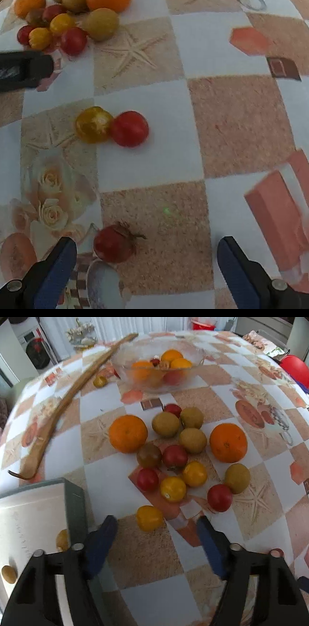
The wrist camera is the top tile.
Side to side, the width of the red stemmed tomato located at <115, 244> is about 2 cm.
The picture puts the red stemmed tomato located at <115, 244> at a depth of 11 cm.
